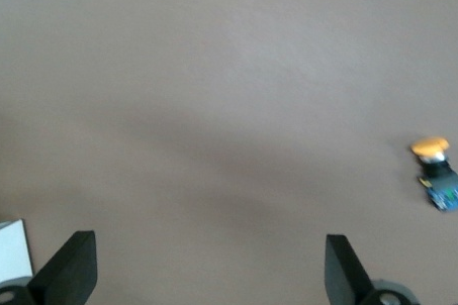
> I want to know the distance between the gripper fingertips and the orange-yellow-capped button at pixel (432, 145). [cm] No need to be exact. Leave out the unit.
37
